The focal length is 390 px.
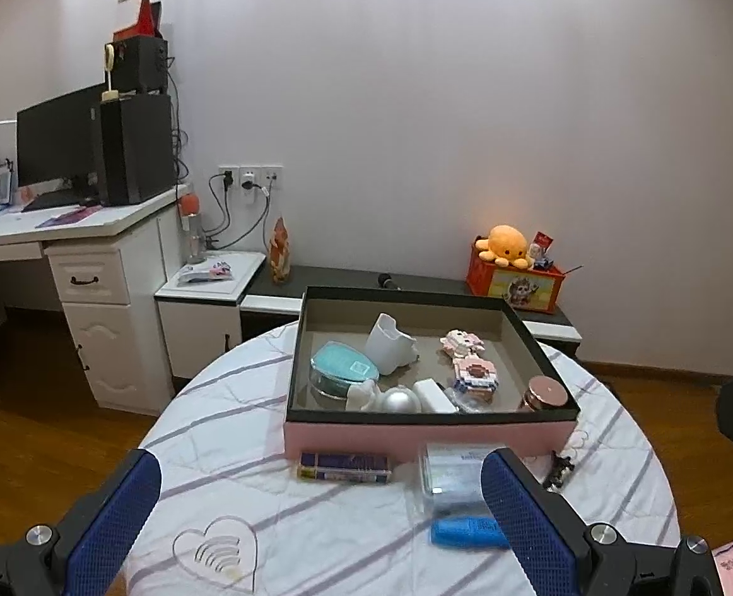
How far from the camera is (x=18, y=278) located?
155.7cm

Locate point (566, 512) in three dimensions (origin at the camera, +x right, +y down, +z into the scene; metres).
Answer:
(0.049, 0.048, 0.073)

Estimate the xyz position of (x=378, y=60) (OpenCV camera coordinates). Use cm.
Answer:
(6.6, -84.0, 119.6)

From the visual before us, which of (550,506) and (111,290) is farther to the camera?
(111,290)

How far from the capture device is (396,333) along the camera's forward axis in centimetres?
45.2

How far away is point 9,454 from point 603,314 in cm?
258.6

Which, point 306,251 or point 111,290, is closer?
point 111,290

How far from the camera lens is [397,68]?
3.959ft

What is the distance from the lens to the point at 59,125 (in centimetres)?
106.3

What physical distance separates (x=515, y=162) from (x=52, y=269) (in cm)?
165.1

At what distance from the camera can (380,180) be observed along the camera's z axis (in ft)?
4.55

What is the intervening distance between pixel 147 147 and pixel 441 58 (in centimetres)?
105.7

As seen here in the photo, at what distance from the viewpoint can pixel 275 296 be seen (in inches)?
49.91

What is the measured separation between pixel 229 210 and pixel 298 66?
2.016ft

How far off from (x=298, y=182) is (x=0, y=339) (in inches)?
74.83

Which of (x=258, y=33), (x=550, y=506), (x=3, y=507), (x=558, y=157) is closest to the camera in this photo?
(x=550, y=506)

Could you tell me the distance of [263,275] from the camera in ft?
4.60

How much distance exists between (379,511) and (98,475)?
1162 millimetres

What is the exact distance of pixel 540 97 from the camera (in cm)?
122.9

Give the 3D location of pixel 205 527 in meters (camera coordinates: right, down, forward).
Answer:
(-0.119, 0.173, 0.239)

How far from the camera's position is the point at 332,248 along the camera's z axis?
4.905 ft

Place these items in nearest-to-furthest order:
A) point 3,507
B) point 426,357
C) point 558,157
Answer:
point 426,357
point 3,507
point 558,157

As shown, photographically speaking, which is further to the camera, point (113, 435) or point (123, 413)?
point (123, 413)
